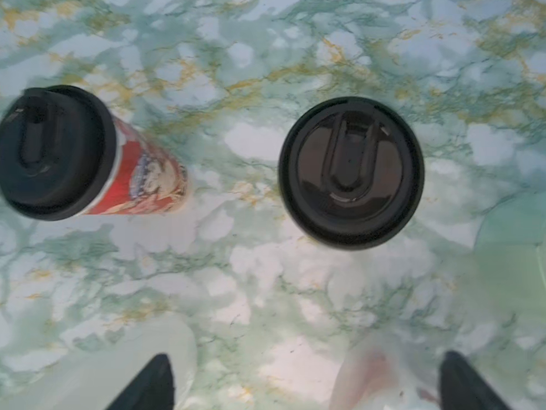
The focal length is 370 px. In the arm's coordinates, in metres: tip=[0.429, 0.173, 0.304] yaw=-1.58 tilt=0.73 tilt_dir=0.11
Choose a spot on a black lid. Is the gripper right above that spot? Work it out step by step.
Black lid: pixel (350, 161)
Where the gripper would land: (329, 295)
Offset right in the image ≈ 0.019 m
Offset up in the image ≈ 0.079 m
Image right, in the arm's axes = (cos(yaw), sin(yaw)) = (cos(-1.58), sin(-1.58)) = (-0.009, -1.000)
Image up, in the arm's axes = (-sin(yaw), cos(yaw)) = (1.000, -0.009)
Move = offset right * image right + offset up * image up = 0.019 * (-0.009, -1.000) + 0.079 * (1.000, -0.009) = (0.079, -0.020) m
Target = tip + move = (0.429, 0.173) + (0.079, -0.020) = (0.508, 0.153) m
Distance to move = sqrt(0.079^2 + (-0.020)^2) = 0.081 m
Lined up (within 0.02 m)? 0.081 >= 0.02, so no
